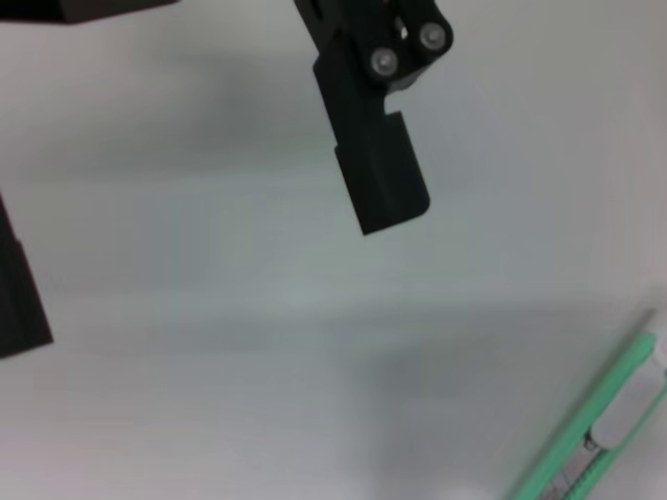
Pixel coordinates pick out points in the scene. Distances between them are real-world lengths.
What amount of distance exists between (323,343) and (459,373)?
43mm

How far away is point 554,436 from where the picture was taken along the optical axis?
0.635 ft

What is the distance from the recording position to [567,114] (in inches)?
8.45

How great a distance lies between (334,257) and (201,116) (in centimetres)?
6.6

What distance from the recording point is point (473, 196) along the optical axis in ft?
0.684

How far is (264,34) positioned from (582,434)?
6.50 inches

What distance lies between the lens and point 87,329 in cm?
19.9

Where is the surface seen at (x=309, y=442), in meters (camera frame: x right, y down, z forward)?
(-0.010, 0.058, 0.193)

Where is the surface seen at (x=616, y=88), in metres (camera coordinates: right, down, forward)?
(0.094, -0.056, 0.217)

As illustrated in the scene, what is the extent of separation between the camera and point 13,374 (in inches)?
7.71

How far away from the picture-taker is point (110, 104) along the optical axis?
0.213m

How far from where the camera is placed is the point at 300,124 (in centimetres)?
21.3

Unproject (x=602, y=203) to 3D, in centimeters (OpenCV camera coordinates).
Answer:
(8.6, -1.6, 20.9)

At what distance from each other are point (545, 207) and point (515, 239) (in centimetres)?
1.5

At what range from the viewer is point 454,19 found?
0.220m

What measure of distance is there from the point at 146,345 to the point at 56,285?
0.113 ft

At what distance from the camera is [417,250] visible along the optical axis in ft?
0.671
